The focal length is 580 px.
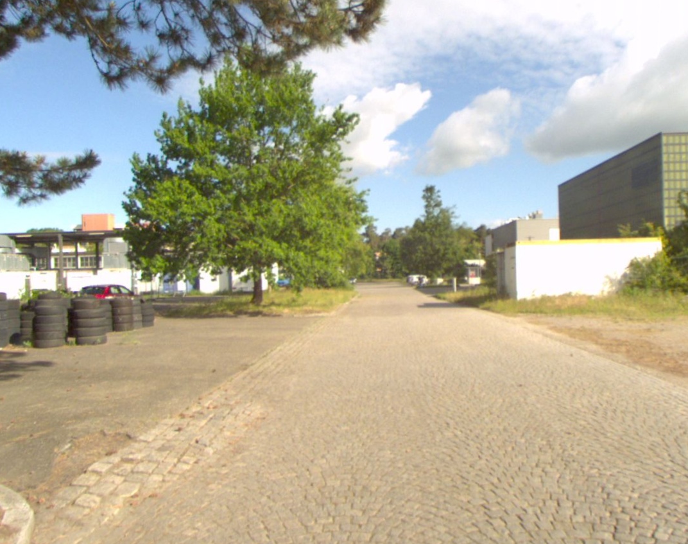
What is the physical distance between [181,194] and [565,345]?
15.4 meters

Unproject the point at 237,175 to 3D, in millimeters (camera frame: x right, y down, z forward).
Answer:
(-4195, -3860, 23692)

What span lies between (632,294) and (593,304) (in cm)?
305

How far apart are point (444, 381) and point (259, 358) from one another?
181 inches

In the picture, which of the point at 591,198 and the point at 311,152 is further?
the point at 591,198

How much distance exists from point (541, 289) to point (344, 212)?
8968 millimetres

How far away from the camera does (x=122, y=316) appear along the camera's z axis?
18.6m

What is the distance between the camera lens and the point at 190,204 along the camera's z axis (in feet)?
75.4

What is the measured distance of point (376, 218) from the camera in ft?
84.9

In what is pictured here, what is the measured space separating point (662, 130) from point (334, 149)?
25.2 meters

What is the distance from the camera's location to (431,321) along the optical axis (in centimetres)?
1869

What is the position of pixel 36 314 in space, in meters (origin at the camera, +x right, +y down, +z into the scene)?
(-7.88, 1.11, 15.46)

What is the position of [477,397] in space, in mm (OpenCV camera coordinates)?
(1720, 1597, 7350)

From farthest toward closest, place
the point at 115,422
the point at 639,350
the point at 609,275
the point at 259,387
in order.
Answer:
1. the point at 609,275
2. the point at 639,350
3. the point at 259,387
4. the point at 115,422

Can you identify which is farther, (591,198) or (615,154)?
(591,198)

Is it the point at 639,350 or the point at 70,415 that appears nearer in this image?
the point at 70,415

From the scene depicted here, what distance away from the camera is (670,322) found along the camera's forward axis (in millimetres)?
15167

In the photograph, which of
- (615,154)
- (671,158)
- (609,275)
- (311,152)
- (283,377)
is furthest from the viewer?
(615,154)

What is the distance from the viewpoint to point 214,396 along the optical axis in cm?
836

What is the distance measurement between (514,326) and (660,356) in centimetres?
624

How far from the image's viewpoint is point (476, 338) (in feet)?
45.1

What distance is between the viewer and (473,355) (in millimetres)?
10907

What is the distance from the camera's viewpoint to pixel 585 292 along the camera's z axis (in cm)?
2258
